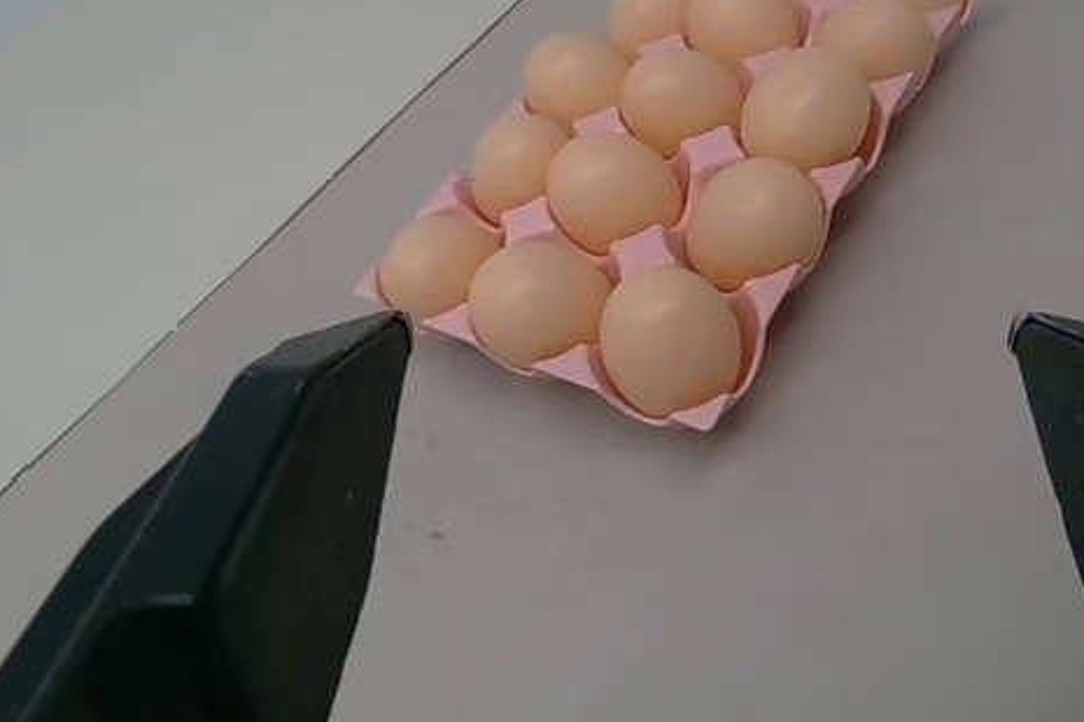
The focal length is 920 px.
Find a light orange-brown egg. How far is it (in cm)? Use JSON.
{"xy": [539, 294], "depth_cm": 26.0}
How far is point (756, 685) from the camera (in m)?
0.213
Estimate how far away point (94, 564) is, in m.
0.062
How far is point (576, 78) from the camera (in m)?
0.322
